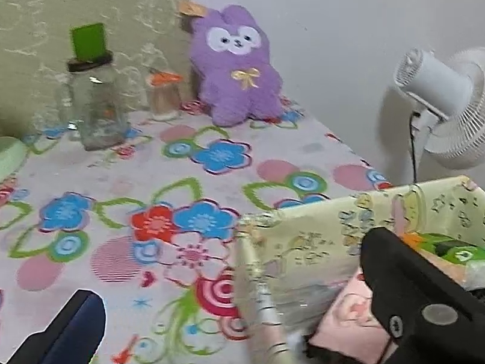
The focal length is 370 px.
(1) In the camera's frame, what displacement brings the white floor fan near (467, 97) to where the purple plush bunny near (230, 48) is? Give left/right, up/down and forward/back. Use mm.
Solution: 485 mm left, then 34 mm up, then 105 mm back
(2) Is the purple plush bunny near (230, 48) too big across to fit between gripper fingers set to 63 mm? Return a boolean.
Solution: True
